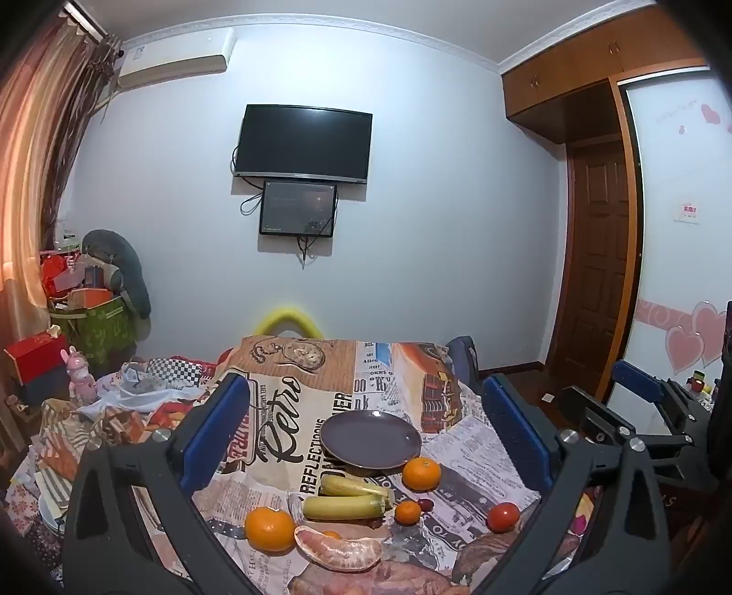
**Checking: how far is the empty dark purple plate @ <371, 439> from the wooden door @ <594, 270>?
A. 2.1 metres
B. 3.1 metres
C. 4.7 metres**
A

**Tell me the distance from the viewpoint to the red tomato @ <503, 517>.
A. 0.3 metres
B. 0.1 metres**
A

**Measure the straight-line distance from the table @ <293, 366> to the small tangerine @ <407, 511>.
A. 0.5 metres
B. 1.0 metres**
A

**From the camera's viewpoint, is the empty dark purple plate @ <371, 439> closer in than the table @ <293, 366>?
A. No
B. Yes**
B

